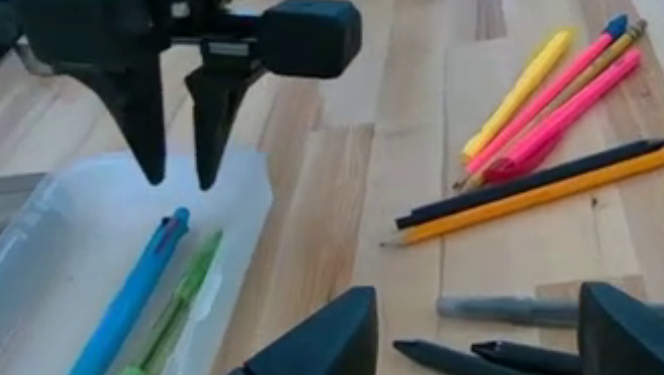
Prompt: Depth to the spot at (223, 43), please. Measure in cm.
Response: 31.9cm

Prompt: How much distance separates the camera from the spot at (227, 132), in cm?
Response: 34.8cm

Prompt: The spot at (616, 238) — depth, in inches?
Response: 11.5in

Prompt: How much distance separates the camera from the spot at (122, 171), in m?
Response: 0.404m

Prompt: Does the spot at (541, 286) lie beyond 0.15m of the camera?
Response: yep

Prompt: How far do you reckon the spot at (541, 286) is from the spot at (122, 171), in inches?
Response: 9.9in

